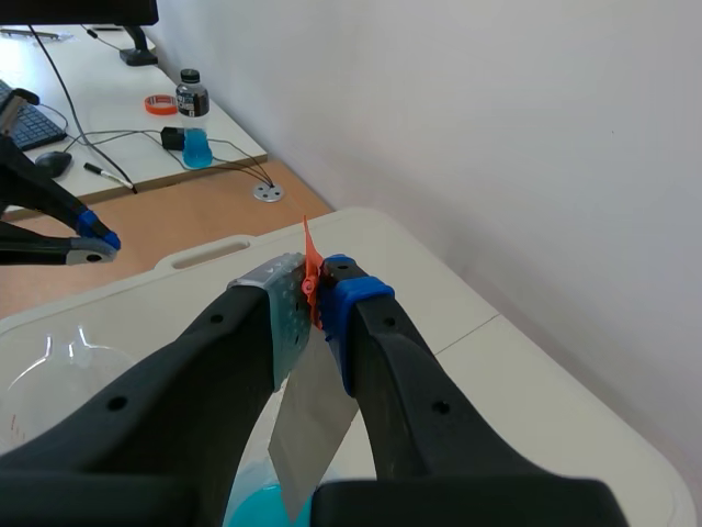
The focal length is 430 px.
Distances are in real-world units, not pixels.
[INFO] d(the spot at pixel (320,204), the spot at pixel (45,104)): 79.2 cm.
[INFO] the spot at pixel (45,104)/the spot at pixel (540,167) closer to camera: The spot at pixel (540,167).
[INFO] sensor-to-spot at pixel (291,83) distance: 98.1 cm.
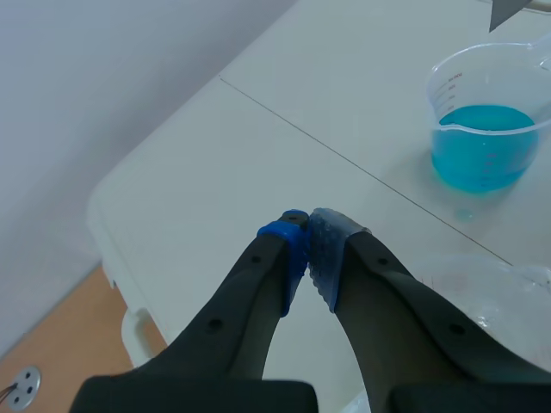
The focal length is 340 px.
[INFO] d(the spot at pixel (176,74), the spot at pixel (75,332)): 52.7 cm.
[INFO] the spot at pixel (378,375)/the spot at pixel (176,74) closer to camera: The spot at pixel (378,375).
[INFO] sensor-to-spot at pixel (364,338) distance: 9.4 cm.
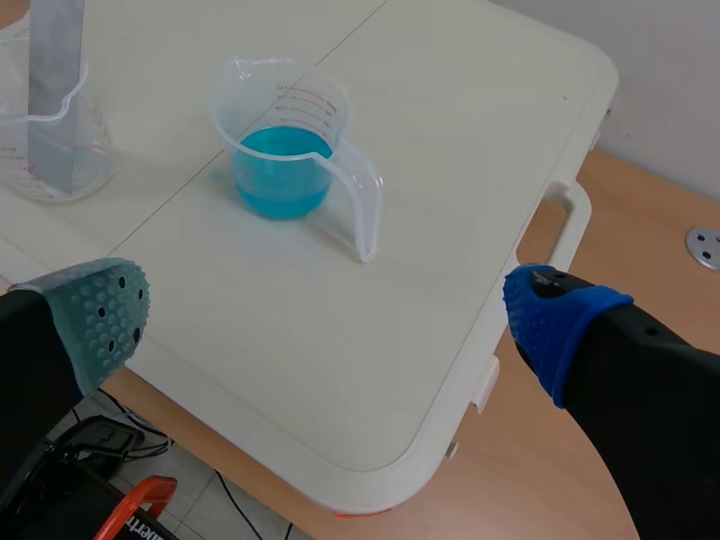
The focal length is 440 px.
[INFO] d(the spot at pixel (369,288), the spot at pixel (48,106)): 26.2 cm.
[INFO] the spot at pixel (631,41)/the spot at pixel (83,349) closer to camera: The spot at pixel (83,349).
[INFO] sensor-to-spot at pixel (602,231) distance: 62.1 cm.
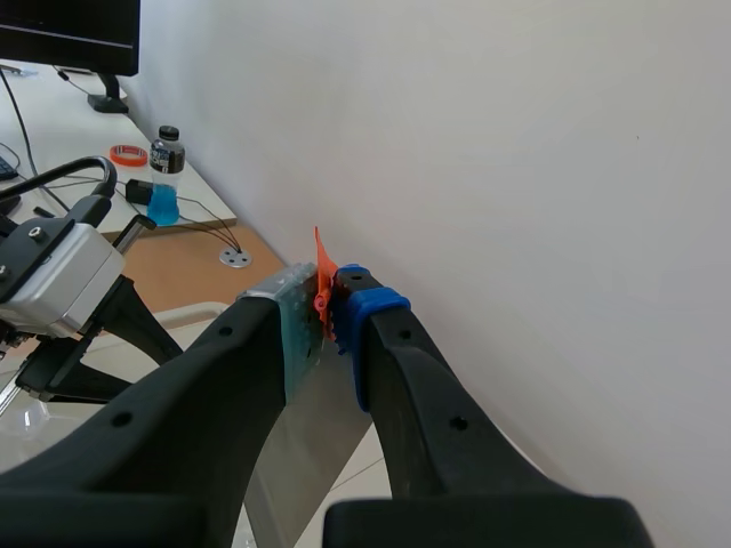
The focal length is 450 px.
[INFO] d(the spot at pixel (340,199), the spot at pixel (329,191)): 3.6 cm.
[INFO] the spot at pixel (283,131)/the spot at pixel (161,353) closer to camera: The spot at pixel (161,353).
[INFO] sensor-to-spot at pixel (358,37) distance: 77.7 cm.
